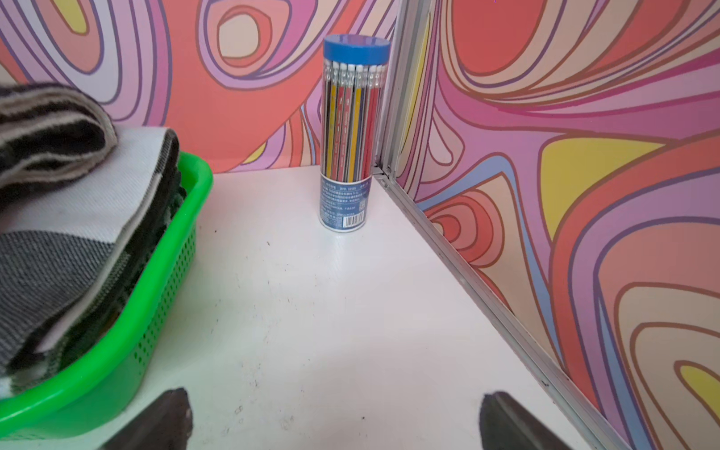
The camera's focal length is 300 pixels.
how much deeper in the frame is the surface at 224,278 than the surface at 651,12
The extra depth of the surface at 224,278 over the surface at 651,12 is 3.5 inches.

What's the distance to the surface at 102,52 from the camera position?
Seen from the camera, the surface at 102,52 lies at a depth of 15.3 inches.

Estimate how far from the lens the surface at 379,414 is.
The estimated depth of the surface at 379,414 from the camera is 9.4 inches.

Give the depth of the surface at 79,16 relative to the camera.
Measured from the camera, the surface at 79,16 is 14.3 inches away.

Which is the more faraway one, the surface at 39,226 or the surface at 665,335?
Between the surface at 39,226 and the surface at 665,335, the object deeper in the scene is the surface at 665,335.

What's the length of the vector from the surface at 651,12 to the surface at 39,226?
The distance separating the surface at 651,12 and the surface at 39,226 is roughly 17.3 inches.

